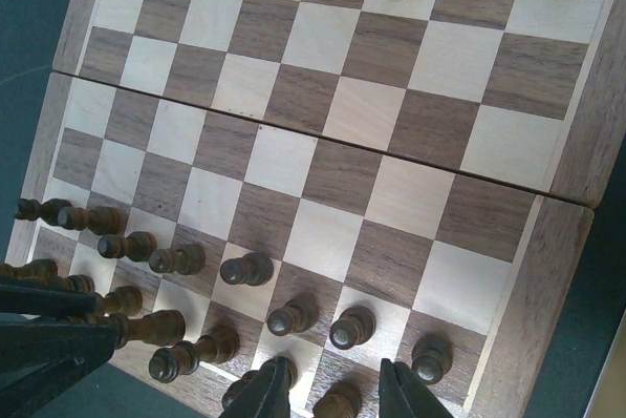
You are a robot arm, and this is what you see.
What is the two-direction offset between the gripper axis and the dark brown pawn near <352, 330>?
8 mm to the right and 23 mm down.
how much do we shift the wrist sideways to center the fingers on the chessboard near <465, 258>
53 mm to the right.
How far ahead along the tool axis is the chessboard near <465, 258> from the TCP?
About 73 mm.
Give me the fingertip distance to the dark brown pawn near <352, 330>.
About 56 mm.
